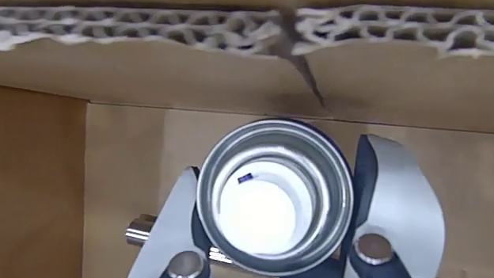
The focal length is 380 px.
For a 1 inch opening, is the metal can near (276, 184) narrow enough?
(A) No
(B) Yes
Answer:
(A)
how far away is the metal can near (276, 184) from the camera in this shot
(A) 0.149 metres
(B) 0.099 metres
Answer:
(B)
